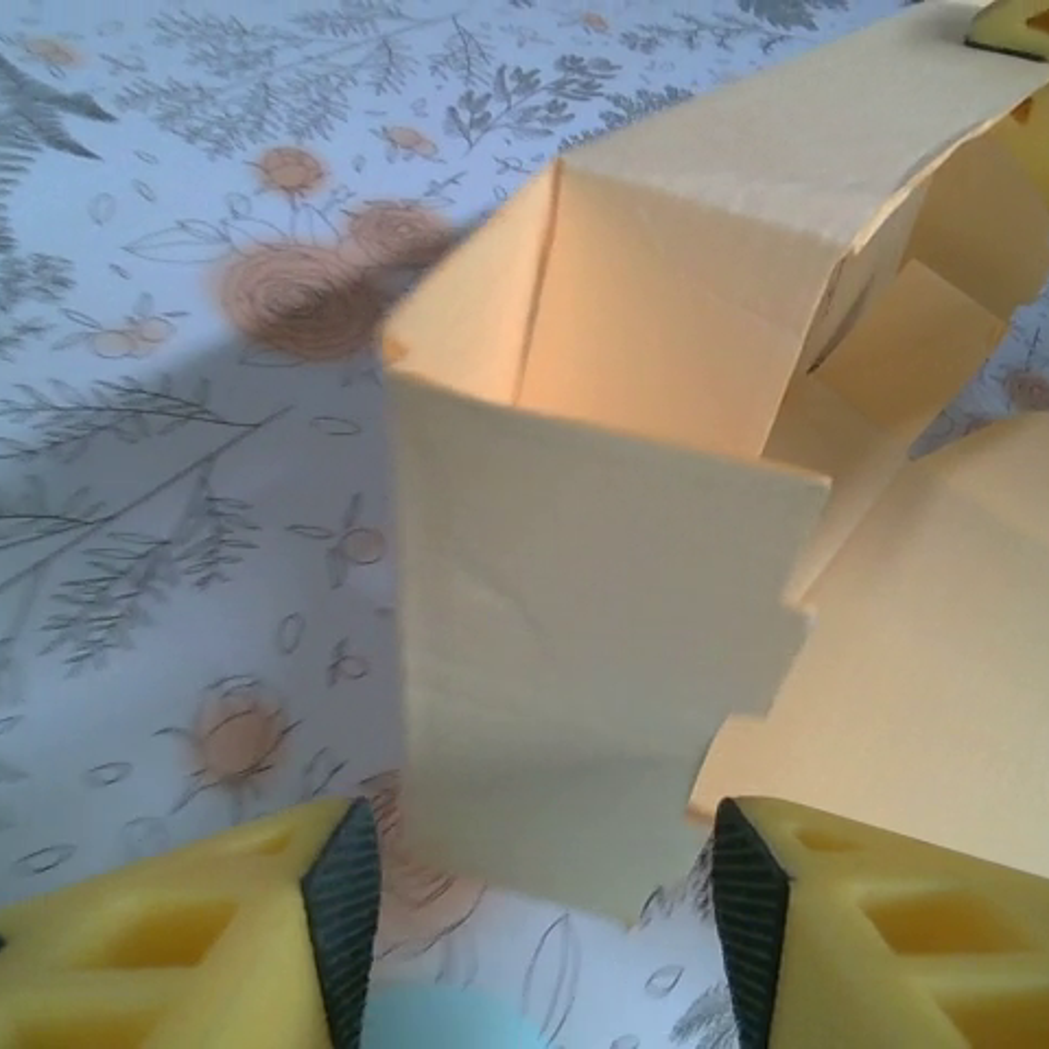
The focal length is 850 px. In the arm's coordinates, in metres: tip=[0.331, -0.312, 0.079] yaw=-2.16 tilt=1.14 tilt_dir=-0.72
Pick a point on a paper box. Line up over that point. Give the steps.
Paper box: at (621, 442)
Going straight down, the gripper lands at: (447, 960)
Error right in the picture ≈ -0.004 m
Error up in the picture ≈ 0.019 m
Picture right, in the arm's axes = (cos(yaw), sin(yaw)) = (cos(-2.16), sin(-2.16)) = (-0.556, -0.831)
Picture up, in the arm's axes = (-sin(yaw), cos(yaw)) = (0.831, -0.556)
Move = error right * picture right + error up * picture up = -0.004 * (-0.556, -0.831) + 0.019 * (0.831, -0.556) = (0.018, -0.007) m
New position = tip + move = (0.331, -0.312) + (0.018, -0.007) = (0.349, -0.319) m
Distance to move = sqrt(0.018^2 + (-0.007)^2) = 0.019 m
Already lined up (within 0.02 m)? 0.019 < 0.02, so yes
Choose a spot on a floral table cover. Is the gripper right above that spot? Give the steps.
Floral table cover: at (125, 228)
Going straight down, the gripper lands at: (447, 960)
Error right in the picture ≈ -0.095 m
Error up in the picture ≈ 0.166 m
Picture right, in the arm's axes = (cos(yaw), sin(yaw)) = (cos(-2.16), sin(-2.16)) = (-0.556, -0.831)
Picture up, in the arm's axes = (-sin(yaw), cos(yaw)) = (0.831, -0.556)
Move = error right * picture right + error up * picture up = -0.095 * (-0.556, -0.831) + 0.166 * (0.831, -0.556) = (0.191, -0.013) m
New position = tip + move = (0.331, -0.312) + (0.191, -0.013) = (0.522, -0.325) m
Distance to move = sqrt(0.191^2 + (-0.013)^2) = 0.191 m
Lined up (within 0.02 m)? 0.191 >= 0.02, so no
